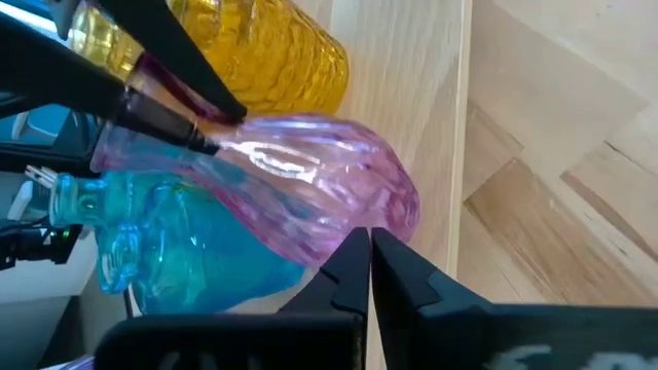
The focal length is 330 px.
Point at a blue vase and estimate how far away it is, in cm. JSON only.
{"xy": [179, 250], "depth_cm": 14.5}
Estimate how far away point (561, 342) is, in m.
0.035
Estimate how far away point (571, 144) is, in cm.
16.1
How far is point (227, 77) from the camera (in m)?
0.143
